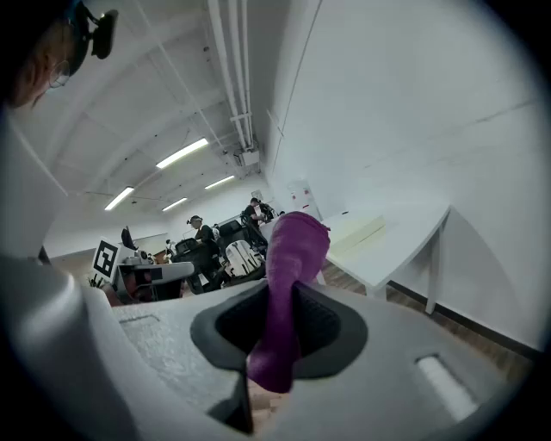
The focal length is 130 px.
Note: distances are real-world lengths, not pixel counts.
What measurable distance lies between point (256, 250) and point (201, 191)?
14.558 feet

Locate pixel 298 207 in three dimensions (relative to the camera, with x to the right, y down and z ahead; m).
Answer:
(0.323, -0.164, 2.030)

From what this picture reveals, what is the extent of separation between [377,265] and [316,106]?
4.419ft

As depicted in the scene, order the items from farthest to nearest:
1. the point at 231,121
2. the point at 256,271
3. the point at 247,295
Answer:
the point at 231,121
the point at 256,271
the point at 247,295

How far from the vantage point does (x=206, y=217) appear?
4.851m

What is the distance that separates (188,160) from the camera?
3371 mm

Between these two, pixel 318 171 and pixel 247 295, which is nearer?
pixel 247 295

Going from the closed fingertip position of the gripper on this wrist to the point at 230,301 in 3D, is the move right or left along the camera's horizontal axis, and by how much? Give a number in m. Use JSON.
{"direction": "left", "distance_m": 0.022}

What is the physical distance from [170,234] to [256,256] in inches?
210.32

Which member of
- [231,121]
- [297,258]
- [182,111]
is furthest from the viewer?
[231,121]

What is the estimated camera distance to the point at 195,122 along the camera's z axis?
2337mm

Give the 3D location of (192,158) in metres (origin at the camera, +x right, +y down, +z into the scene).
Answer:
(-2.644, -1.814, 3.398)

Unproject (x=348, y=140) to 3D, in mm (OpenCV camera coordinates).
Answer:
(549, -600, 857)

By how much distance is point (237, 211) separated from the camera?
506.3cm

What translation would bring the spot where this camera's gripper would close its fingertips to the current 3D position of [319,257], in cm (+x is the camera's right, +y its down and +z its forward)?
(4.7, -1.5, 1.1)

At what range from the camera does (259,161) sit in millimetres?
4899

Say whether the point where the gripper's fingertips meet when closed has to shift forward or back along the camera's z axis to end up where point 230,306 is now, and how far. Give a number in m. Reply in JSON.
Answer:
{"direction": "back", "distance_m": 0.042}

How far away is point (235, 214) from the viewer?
501.7cm

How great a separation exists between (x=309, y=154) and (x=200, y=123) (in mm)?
2821

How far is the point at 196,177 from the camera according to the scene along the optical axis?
15.083ft

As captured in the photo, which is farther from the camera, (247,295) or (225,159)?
(225,159)

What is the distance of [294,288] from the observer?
95 millimetres

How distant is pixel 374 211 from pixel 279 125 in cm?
202.0

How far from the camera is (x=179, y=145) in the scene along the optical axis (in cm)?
266.7

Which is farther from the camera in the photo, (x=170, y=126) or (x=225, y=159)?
(x=225, y=159)

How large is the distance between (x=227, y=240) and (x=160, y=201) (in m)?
4.936

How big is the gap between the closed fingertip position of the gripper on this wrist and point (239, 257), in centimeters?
158.7
